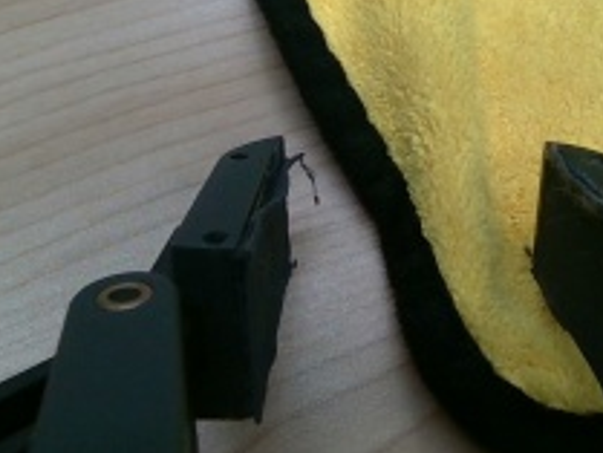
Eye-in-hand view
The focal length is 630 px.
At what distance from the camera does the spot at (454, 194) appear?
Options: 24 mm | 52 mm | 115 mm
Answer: 115 mm
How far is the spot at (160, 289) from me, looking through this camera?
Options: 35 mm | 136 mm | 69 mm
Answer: 69 mm
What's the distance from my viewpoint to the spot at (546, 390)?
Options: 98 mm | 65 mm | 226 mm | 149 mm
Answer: 98 mm
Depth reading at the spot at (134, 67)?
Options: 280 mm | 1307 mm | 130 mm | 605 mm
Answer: 130 mm
